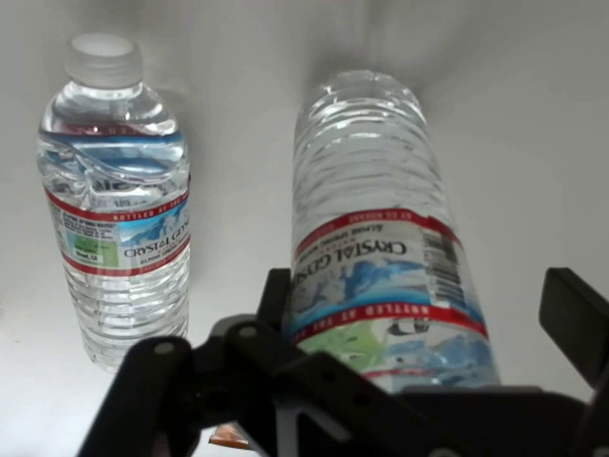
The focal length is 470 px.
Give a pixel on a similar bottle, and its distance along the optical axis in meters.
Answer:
(120, 241), 0.207 meters

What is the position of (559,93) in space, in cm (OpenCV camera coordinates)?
(12.8, -6.8, 22.8)

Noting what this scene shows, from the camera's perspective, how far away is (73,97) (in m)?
0.189

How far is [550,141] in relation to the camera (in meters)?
0.247

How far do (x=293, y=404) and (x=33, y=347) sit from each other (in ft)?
1.235

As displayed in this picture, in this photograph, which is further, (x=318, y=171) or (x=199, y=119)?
(x=199, y=119)

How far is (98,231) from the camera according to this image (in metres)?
0.202

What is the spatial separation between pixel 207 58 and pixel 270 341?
15.9 centimetres

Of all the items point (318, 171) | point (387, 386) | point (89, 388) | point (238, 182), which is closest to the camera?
point (387, 386)

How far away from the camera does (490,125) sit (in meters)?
0.242

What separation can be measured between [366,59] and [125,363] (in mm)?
173

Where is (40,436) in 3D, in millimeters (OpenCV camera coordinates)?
(-274, 217, 501)

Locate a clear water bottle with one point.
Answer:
[367, 165]

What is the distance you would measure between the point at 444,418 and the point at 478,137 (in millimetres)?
194

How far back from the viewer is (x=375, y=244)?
0.450 ft

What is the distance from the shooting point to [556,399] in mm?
91

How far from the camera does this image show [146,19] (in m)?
0.212

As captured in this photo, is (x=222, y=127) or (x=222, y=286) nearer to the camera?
(x=222, y=127)

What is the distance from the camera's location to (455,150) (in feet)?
0.832
